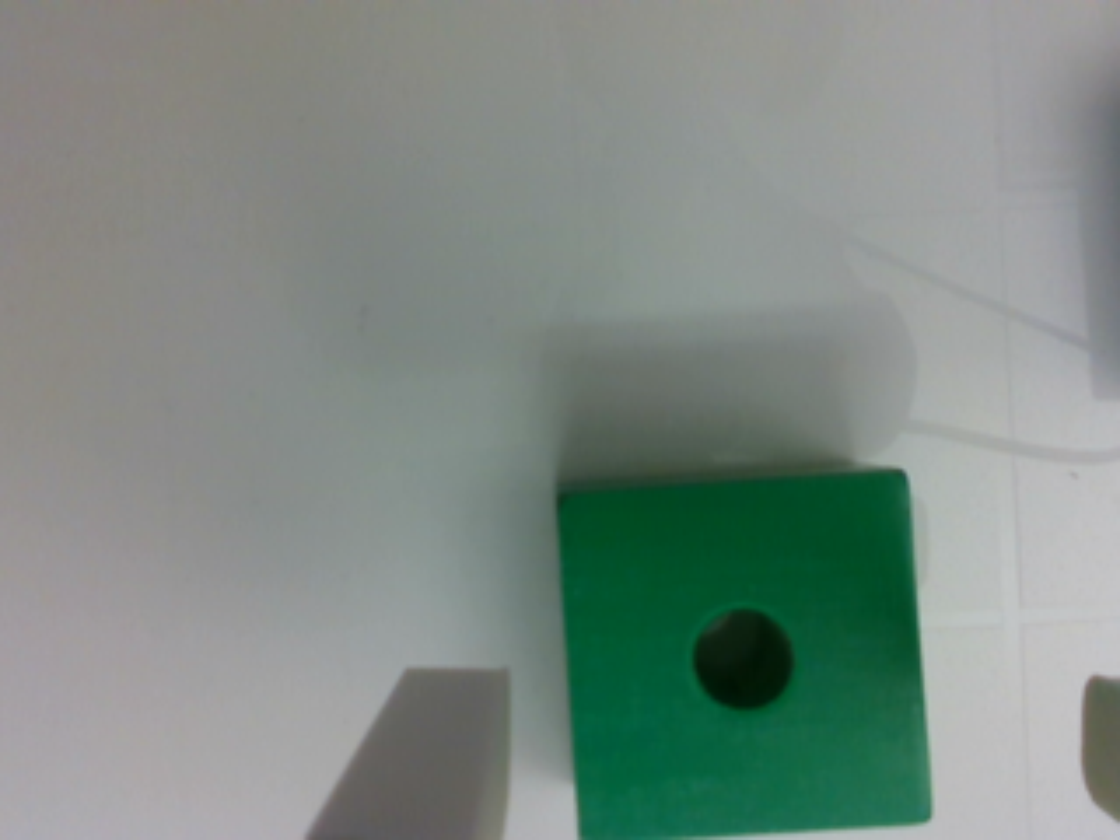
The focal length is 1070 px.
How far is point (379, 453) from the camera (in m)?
0.210
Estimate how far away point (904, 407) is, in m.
0.210
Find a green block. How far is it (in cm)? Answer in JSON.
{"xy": [740, 614], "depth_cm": 19.8}
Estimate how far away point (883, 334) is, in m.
0.210
